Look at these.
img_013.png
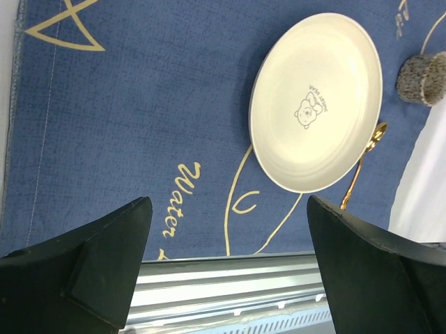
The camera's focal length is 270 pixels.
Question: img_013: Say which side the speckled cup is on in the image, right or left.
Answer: Right

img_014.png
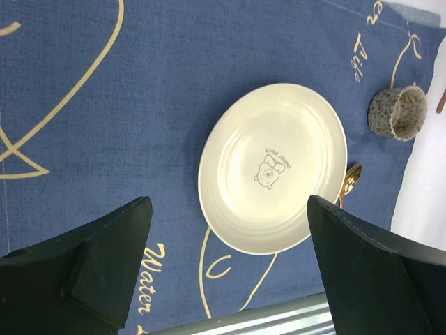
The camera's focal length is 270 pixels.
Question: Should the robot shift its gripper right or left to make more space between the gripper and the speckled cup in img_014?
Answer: Left

